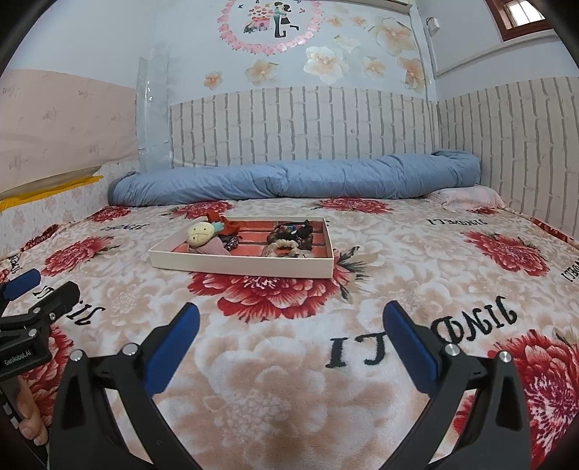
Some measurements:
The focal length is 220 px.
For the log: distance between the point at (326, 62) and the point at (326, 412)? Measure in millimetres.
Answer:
1555 millimetres
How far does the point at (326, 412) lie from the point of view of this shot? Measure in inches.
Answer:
5.1 inches
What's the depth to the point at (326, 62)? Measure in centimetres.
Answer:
106.6 centimetres
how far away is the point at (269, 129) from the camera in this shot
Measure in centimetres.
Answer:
123.6 centimetres
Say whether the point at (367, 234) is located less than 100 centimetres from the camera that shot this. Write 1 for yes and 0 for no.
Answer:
1
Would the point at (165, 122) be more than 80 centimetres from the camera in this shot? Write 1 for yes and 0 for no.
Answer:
1
